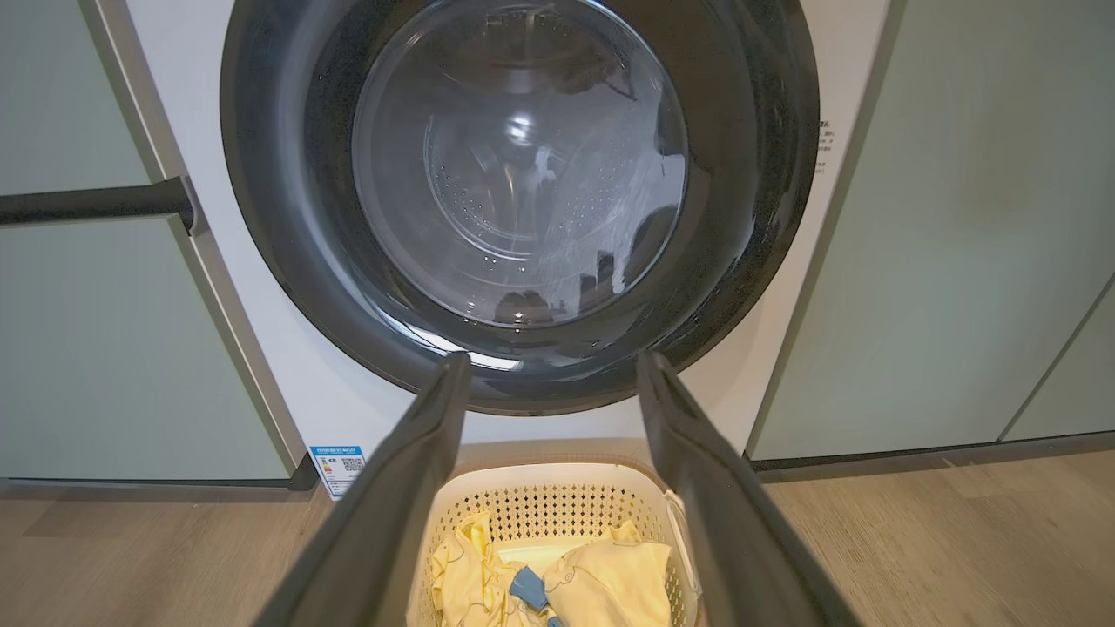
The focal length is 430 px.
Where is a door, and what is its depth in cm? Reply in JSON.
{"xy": [749, 262], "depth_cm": 38.0}
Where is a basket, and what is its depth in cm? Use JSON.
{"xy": [557, 500], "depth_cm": 55.3}
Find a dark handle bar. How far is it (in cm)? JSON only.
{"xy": [97, 202], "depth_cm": 37.2}
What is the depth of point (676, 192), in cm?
37.7
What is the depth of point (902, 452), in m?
0.627
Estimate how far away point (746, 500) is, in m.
0.065
